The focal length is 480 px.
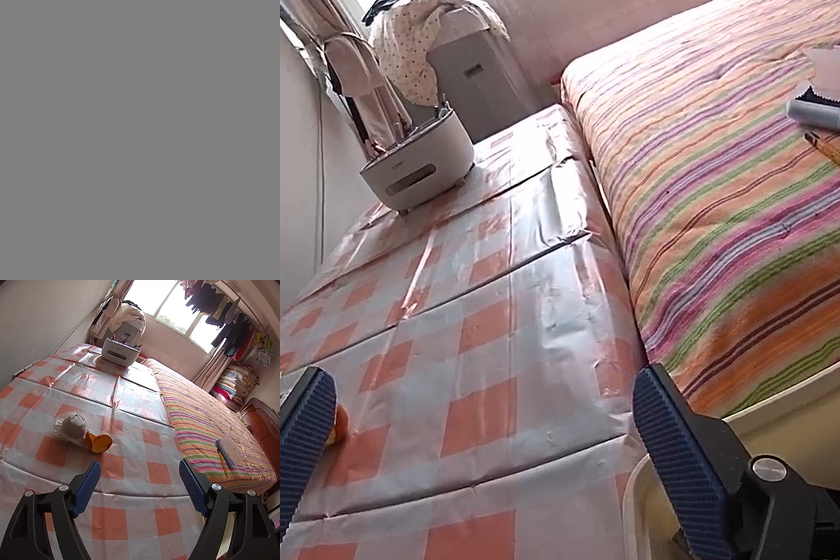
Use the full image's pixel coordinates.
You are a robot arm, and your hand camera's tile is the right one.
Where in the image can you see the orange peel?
(339, 422)

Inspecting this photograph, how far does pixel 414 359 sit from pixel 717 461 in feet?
1.21

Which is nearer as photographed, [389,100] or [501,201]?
[501,201]

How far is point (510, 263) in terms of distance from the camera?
482 mm

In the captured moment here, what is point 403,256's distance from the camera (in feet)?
2.21

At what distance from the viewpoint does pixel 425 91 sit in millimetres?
1953

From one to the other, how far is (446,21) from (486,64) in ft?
0.89

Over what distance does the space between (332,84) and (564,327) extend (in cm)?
158.3

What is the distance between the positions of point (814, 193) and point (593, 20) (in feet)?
8.13

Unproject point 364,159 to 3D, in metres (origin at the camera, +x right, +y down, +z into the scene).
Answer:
(-0.712, -0.448, 1.607)

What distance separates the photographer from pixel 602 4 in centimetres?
232.9

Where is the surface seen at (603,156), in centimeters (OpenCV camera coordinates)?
(6.5, -17.7, 67.2)

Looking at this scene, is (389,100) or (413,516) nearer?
(413,516)

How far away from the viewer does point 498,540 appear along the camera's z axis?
0.22 meters

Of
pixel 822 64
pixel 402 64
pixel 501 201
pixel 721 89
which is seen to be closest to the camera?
pixel 822 64

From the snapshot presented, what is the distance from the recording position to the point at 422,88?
76.44 inches

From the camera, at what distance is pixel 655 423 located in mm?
107

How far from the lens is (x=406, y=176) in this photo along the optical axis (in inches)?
31.76
